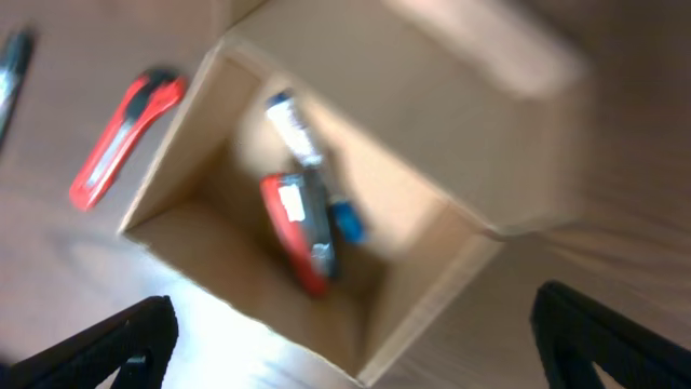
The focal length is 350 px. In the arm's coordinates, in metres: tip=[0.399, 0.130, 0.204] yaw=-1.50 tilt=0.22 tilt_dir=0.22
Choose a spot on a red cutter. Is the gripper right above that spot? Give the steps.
Red cutter: pixel (154, 93)
Going straight down, the gripper lands at: (351, 182)
Error right in the image ≈ -0.164 m
Error up in the image ≈ 0.074 m
Image right, in the arm's axes = (cos(yaw), sin(yaw)) = (cos(-1.50), sin(-1.50)) = (0.071, -0.997)
Image up, in the arm's axes = (-sin(yaw), cos(yaw)) = (0.997, 0.071)
Move = error right × image right + error up × image up = -0.164 × (0.071, -0.997) + 0.074 × (0.997, 0.071) = (0.062, 0.169) m
Target = tip + move = (0.399, 0.130) + (0.062, 0.169) = (0.461, 0.299) m
Length of the move = √(0.062² + 0.169²) = 0.180 m
Lined up (within 0.02 m)? 0.180 ≥ 0.02, so no
